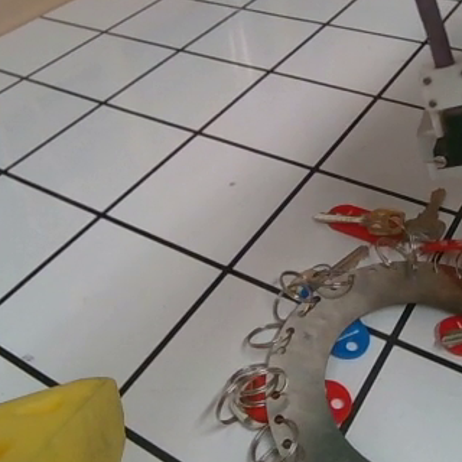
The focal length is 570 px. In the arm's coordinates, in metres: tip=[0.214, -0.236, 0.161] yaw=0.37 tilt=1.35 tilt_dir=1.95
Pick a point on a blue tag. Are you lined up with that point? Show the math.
Blue tag: pixel (351, 345)
Going straight down, the gripper lands: below the image
Error right in the image ≈ 0.014 m
Error up in the image ≈ 0.118 m
Image right, in the arm's axes = (cos(yaw), sin(yaw)) = (cos(0.37), sin(0.37)) = (0.932, 0.362)
Image up, in the arm's axes = (-sin(yaw), cos(yaw)) = (-0.362, 0.932)
Move = error right × image right + error up × image up = 0.014 × (0.932, 0.362) + 0.118 × (-0.362, 0.932) = (-0.030, 0.115) m
Goal = tip + move = (0.214, -0.236) + (-0.030, 0.115) = (0.184, -0.121) m
Length of the move = √((-0.030)² + 0.115²) = 0.119 m
Lined up (within 0.02 m)? 0.119 ≥ 0.02, so no
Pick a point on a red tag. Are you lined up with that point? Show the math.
Red tag: pixel (338, 397)
Going straight down, the gripper lands: below the image
Error right in the image ≈ 0.005 m
Error up in the image ≈ 0.091 m
Image right, in the arm's axes = (cos(yaw), sin(yaw)) = (cos(0.37), sin(0.37)) = (0.932, 0.362)
Image up, in the arm's axes = (-sin(yaw), cos(yaw)) = (-0.362, 0.932)
Move = error right × image right + error up × image up = 0.005 × (0.932, 0.362) + 0.091 × (-0.362, 0.932) = (-0.028, 0.087) m
Goal = tip + move = (0.214, -0.236) + (-0.028, 0.087) = (0.186, -0.149) m
Length of the move = √((-0.028)² + 0.087²) = 0.091 m
Lined up (within 0.02 m)? 0.091 ≥ 0.02, so no
